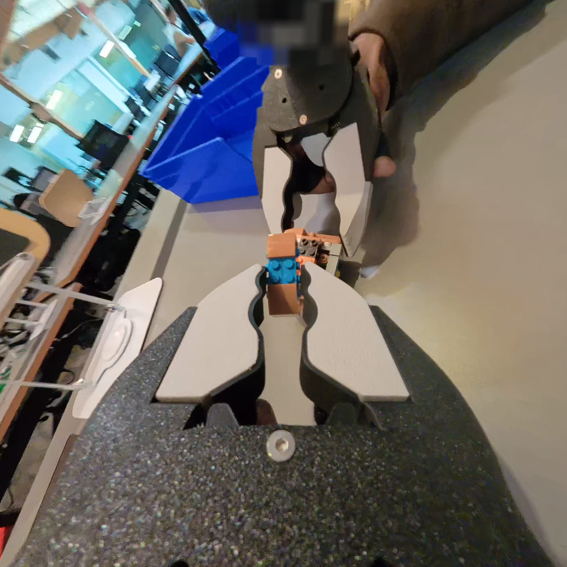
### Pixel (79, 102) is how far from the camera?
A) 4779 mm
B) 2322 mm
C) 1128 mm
A

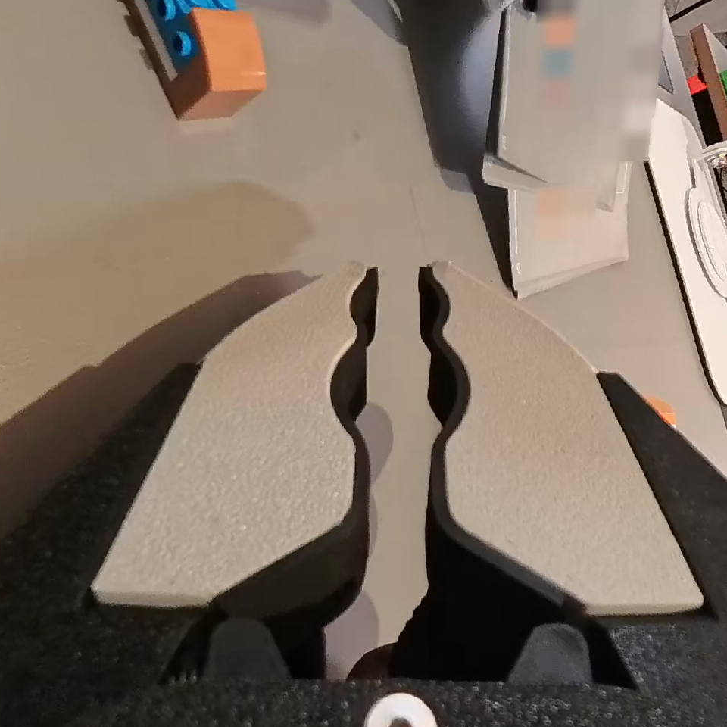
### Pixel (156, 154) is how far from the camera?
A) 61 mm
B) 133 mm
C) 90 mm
B

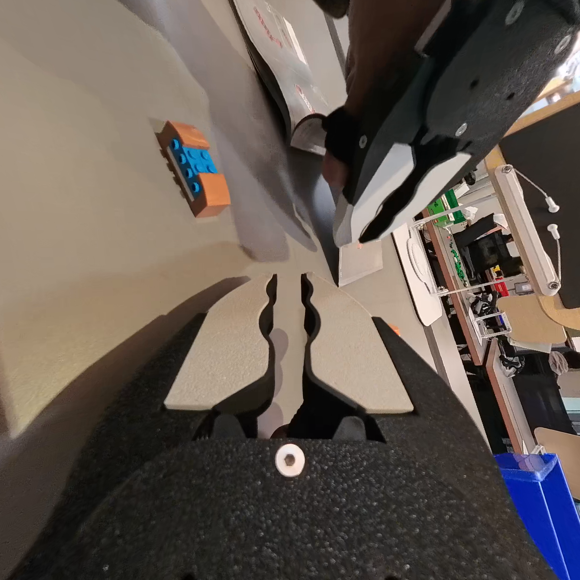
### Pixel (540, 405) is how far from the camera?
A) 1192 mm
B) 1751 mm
B

